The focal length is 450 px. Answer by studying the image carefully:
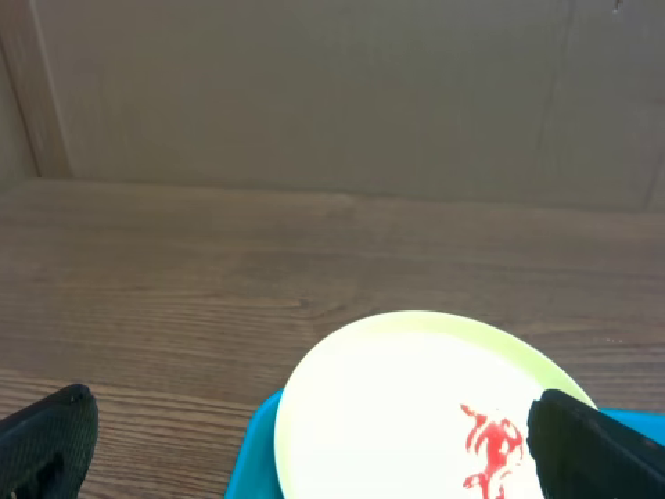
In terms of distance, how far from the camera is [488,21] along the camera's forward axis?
0.517 metres

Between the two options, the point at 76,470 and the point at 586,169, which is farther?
the point at 586,169

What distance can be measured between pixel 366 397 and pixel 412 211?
33.7 centimetres

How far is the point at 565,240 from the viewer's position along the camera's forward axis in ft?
1.697

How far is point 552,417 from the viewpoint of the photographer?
90 millimetres

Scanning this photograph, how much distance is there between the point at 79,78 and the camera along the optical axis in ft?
2.015

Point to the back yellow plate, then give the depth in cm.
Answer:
(409, 402), 28.6 cm

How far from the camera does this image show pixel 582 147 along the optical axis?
0.569 meters

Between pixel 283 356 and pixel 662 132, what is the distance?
527mm

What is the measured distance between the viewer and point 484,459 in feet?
0.840

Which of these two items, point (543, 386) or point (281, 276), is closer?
point (543, 386)

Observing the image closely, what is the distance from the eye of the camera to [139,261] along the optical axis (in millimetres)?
472

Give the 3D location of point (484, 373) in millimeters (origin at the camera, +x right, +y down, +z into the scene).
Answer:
(100, 82, 300)

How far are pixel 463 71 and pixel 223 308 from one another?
396 mm

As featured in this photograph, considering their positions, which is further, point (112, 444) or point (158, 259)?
point (158, 259)

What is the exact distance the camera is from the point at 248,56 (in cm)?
56.9

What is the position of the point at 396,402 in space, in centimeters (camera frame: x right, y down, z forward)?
(4.1, 9.7, 28.6)

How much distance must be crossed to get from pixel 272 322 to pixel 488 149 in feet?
1.223
